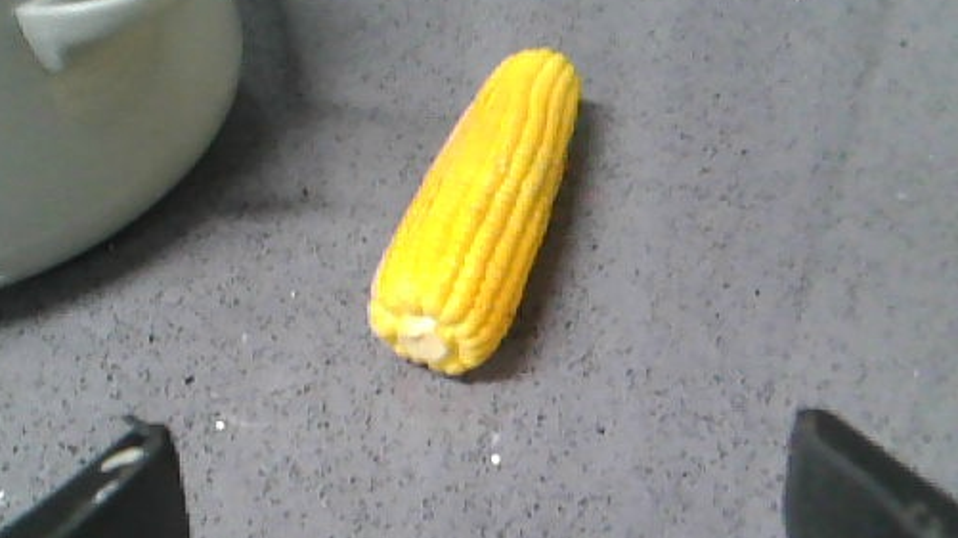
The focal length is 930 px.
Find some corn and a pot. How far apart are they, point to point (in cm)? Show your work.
Corn: at (456, 265), depth ≈ 31.0 cm
Pot: at (52, 27), depth ≈ 29.5 cm
Offset across the image ≈ 14.6 cm
Depth offset = 31.0 − 29.5 = 1.5 cm
Distance = √(offset across the image² + depth offset²) = √(14.6² + 1.5²) = 14.7 cm
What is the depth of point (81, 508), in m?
0.090
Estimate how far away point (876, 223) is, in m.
0.371
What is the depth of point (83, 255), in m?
0.386
